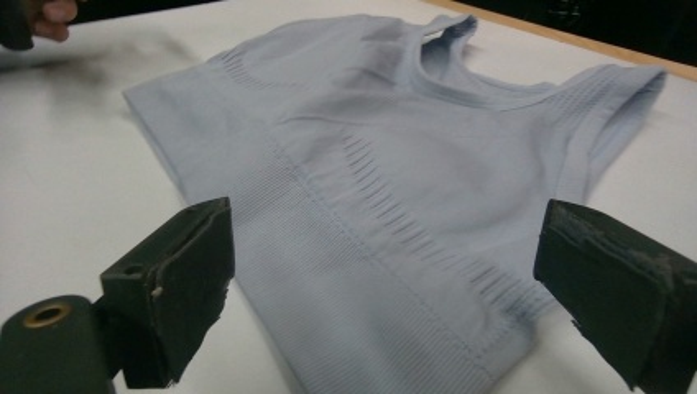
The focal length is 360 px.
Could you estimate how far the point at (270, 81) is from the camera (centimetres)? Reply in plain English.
From the viewpoint of this photo, the point at (270, 81) is 26.6 cm away.

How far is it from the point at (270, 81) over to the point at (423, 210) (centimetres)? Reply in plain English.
The distance of the point at (270, 81) from the point at (423, 210) is about 15.8 cm.

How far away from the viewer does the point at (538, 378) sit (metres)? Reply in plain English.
In this image, the depth of the point at (538, 378) is roughly 0.135 m.

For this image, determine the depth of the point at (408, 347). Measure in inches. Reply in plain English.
From where the picture was taken, the point at (408, 347) is about 5.4 in away.

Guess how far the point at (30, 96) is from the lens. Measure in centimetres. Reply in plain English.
In camera coordinates, the point at (30, 96) has a depth of 31.3 cm.

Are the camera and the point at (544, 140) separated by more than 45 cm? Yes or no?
No.

